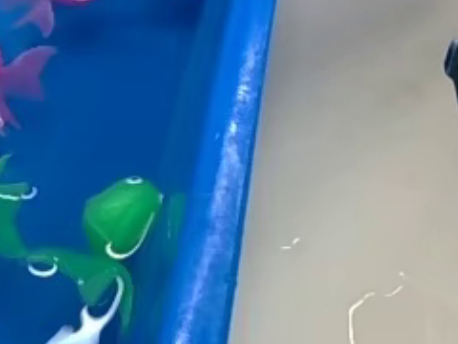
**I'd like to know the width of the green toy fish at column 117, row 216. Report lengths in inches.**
0.7 inches

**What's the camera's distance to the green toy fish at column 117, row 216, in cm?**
18.8 centimetres

